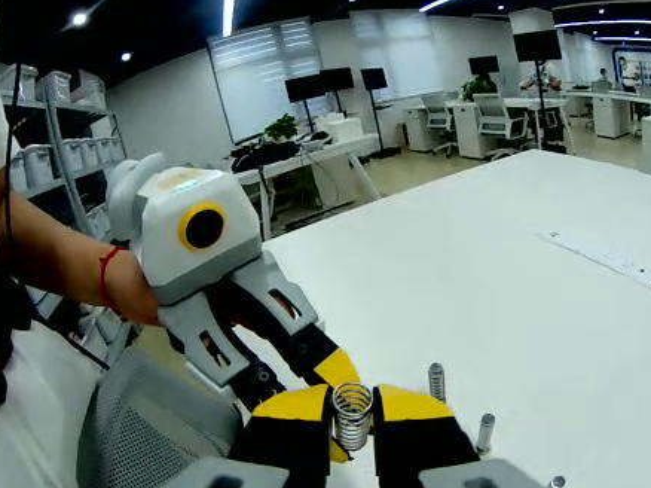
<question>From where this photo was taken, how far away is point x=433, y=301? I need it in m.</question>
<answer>about 0.44 m</answer>
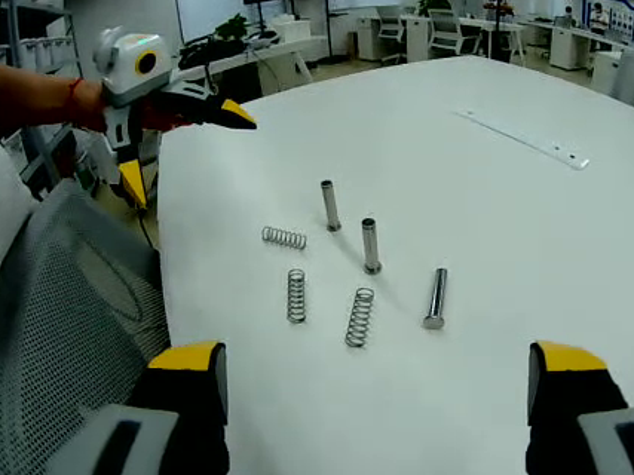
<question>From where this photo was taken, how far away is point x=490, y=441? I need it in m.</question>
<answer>about 0.16 m</answer>
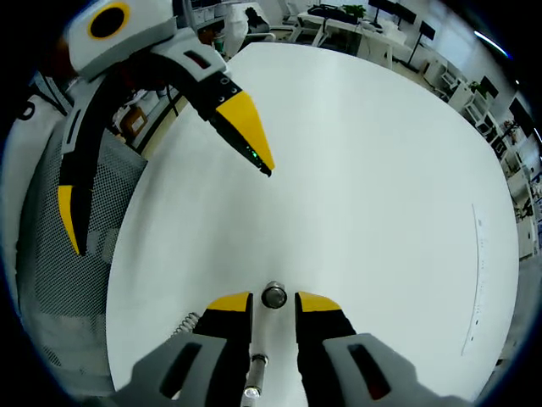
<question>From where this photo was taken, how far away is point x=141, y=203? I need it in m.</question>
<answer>about 0.19 m</answer>
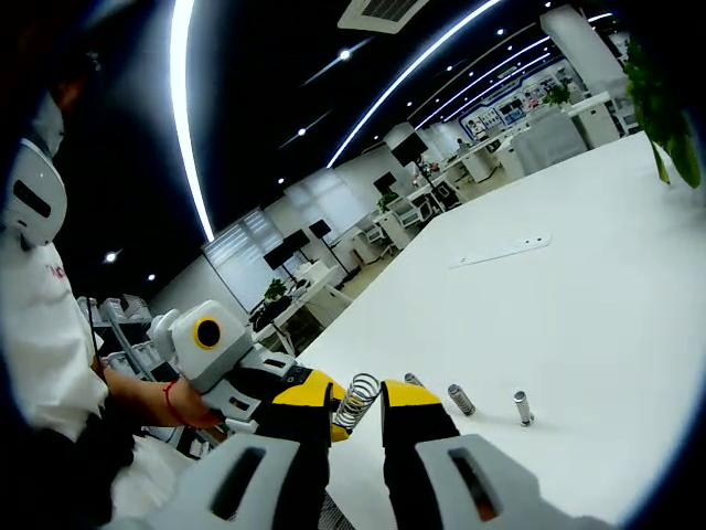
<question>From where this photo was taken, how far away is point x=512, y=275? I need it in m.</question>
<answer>about 0.39 m</answer>
